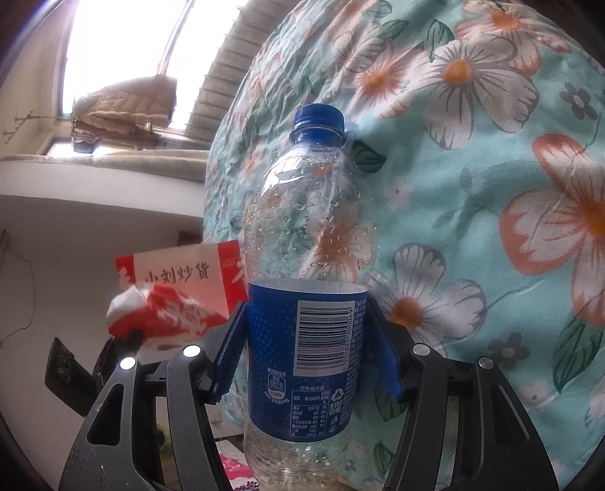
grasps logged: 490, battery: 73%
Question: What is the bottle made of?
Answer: It seems to be made of clear plastic.

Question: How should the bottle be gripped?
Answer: Gently, to avoid crushing it

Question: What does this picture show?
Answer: A black gripper is around a clear bottle with a blue cap, over a teal cloth printed with large flowers, with a red and white bag and a bright window in the background.

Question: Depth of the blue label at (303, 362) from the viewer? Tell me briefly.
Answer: Maybe 80 mm.

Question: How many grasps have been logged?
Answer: 490 grasps

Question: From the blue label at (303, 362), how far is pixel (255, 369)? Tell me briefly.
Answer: Just about 24 mm.

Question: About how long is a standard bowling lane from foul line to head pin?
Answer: It is about 18.3 metres, or 60 feet, long.

